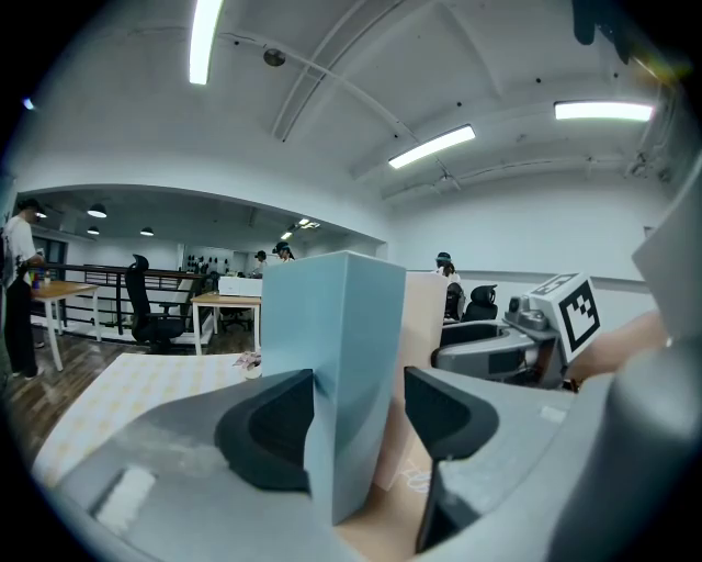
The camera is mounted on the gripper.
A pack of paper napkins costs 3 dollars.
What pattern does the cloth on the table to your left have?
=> It has a pale yellow and white checked pattern.
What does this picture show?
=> It shows a wide-angle view of a gripper holding a light-blue box-shaped object in an office-like room with people in the background.
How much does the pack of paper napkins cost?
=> 3 dollars
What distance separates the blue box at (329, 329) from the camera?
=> The blue box at (329, 329) sits about 0.09 m away.
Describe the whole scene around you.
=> A gripper is holding a tall light-blue box-like object in a large white room with bright ceiling lights. Desks, black office chairs and several people are in the background, and a second gripper-like device is on the right. A table with a checked cloth is on the left, above a dark wood-look floor.
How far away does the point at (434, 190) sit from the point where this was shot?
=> Looks like 2.66 m.
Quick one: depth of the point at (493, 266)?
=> 2.16 m or so.
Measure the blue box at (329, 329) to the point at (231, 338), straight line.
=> 3.04 m
